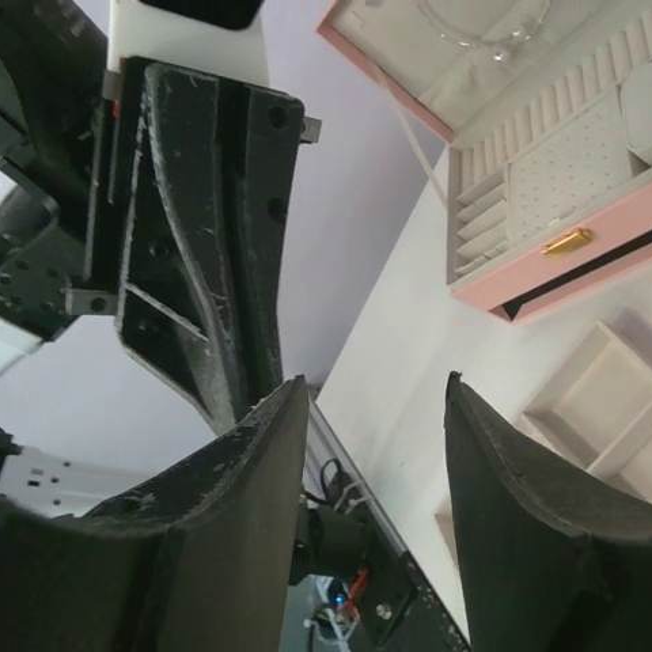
<question>Suppose the gripper slides to the right. Is it moving away from the small gold knob?</question>
<answer>No</answer>
<question>Answer left or right: which side of the hand is the pink box at (573, 203) on in the photo?</question>
<answer>Right</answer>
<question>Moving the gripper 19 centimeters ahead, are its fingertips left short of the pink box at (573, 203)?</question>
<answer>Yes</answer>
